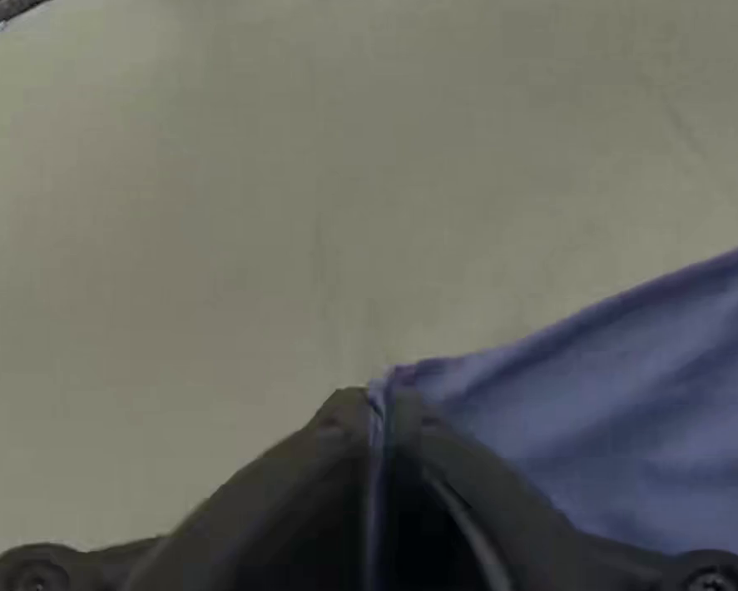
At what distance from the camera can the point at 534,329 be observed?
0.596ft

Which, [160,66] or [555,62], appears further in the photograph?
[160,66]

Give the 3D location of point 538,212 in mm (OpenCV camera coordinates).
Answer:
(79, -36, 209)

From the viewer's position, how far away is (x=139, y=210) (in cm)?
25.5

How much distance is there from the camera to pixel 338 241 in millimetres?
220

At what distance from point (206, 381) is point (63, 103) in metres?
0.337

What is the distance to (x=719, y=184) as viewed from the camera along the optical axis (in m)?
0.197

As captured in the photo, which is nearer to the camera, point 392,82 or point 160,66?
point 392,82

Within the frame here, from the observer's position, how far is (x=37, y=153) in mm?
317

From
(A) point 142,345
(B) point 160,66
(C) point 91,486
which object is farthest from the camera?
(B) point 160,66

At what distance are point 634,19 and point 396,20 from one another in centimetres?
19.1

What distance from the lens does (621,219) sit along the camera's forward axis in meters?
0.199

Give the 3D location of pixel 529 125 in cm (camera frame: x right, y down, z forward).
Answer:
(9.0, -9.2, 24.1)

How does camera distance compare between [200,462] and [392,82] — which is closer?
[200,462]

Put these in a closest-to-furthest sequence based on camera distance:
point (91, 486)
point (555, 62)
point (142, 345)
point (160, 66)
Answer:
point (91, 486), point (142, 345), point (555, 62), point (160, 66)

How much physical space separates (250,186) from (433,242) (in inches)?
4.25

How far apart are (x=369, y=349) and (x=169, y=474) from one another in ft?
0.314

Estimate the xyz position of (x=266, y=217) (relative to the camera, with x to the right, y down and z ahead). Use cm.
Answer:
(-5.2, -3.9, 23.6)

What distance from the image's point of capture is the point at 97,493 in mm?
171

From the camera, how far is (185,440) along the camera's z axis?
18.0 cm

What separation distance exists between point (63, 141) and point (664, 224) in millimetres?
414

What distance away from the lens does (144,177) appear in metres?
0.271

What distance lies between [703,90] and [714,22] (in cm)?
11.5
